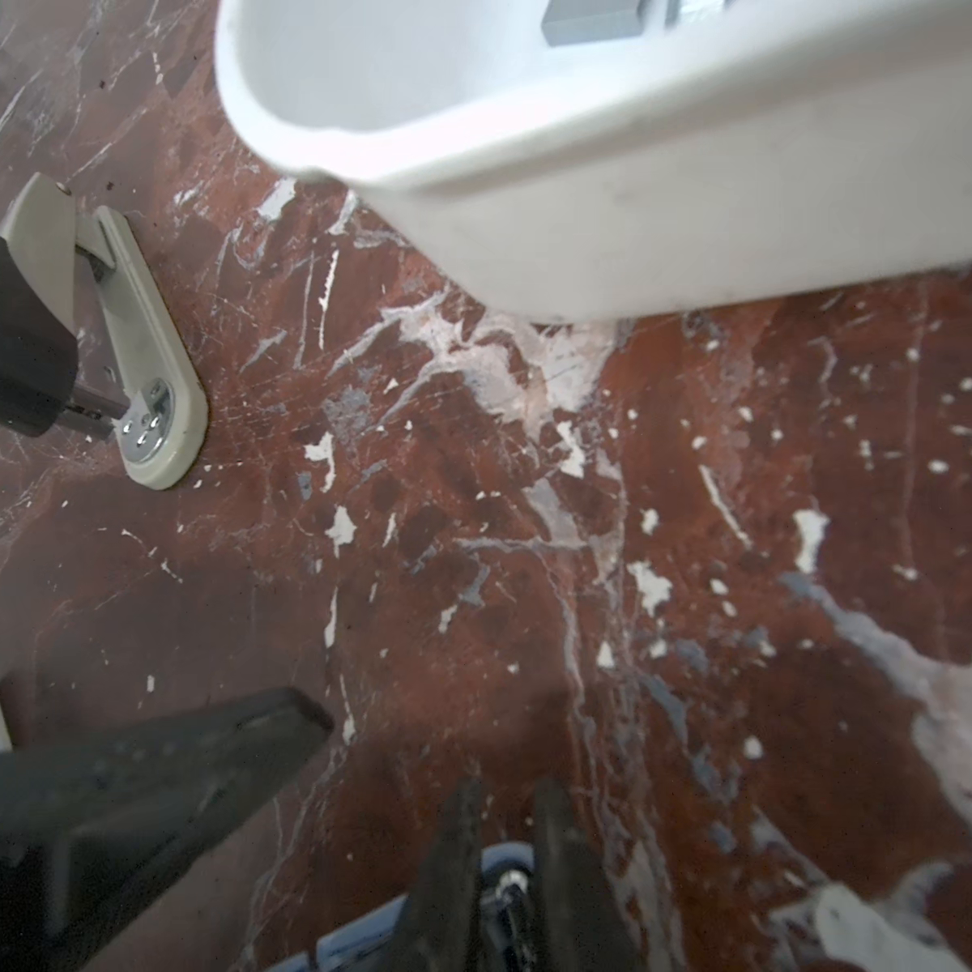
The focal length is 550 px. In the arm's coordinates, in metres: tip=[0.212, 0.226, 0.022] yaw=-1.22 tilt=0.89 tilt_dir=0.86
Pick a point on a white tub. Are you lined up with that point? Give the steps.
White tub: at (783, 147)
Going straight down, the gripper lands at: (534, 786)
Error right in the image ≈ 0.056 m
Error up in the image ≈ 0.074 m
Image right, in the arm's axes = (cos(yaw), sin(yaw)) = (cos(-1.22), sin(-1.22)) = (0.344, -0.939)
Image up, in the arm's axes = (-sin(yaw), cos(yaw)) = (0.939, 0.344)
Move = error right · image right + error up · image up = 0.056 · (0.344, -0.939) + 0.074 · (0.939, 0.344) = (0.089, -0.027) m
New position = tip + move = (0.212, 0.226) + (0.089, -0.027) = (0.301, 0.199) m
Length of the move = √(0.089² + (-0.027)²) = 0.093 m
Lined up (within 0.02 m)? 0.093 ≥ 0.02, so no
